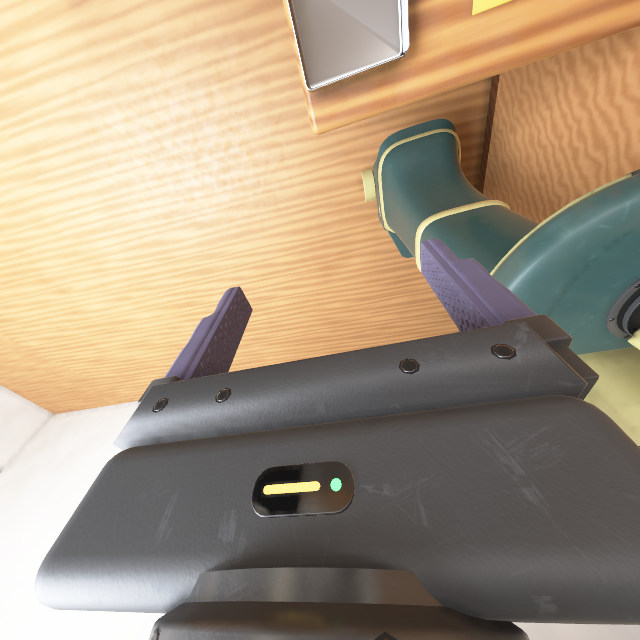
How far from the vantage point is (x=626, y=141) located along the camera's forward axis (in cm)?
64.0

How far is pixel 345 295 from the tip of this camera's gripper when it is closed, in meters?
1.710

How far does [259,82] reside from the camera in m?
1.107

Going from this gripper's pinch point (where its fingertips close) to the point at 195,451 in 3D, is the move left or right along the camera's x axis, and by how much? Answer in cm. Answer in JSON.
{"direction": "left", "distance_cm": 3.4}

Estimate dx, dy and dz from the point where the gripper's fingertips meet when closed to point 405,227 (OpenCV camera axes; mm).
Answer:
(332, -339, 799)

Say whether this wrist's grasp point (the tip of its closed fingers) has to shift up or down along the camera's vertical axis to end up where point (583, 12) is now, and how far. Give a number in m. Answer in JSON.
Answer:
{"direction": "up", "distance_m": 0.594}

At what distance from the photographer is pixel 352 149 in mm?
1262

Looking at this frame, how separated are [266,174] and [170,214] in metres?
0.658

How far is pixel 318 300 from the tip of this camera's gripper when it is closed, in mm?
1729

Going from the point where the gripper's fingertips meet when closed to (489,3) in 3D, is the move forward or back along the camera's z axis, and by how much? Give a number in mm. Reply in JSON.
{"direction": "forward", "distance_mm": 327}

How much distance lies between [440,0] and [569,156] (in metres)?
0.680

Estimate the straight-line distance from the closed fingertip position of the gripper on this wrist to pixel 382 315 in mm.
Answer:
1880

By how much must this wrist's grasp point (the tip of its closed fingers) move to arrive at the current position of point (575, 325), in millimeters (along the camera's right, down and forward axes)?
(332, 33, 167)

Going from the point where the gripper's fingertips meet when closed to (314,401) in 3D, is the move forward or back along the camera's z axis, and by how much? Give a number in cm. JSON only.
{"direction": "back", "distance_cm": 9.3}

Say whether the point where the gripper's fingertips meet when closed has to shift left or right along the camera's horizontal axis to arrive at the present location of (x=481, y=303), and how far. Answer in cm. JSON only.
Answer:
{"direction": "right", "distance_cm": 5.3}

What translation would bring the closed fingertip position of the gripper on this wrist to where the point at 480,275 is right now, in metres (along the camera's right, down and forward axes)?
(0.060, 0.008, -0.053)

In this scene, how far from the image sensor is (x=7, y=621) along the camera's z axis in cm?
154.7

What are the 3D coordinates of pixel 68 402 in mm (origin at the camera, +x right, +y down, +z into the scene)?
(-2977, 976, 2852)

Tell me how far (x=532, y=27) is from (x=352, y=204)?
0.969 m

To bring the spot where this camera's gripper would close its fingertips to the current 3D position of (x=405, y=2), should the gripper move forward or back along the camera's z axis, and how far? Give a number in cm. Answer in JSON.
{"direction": "forward", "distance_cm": 30.8}
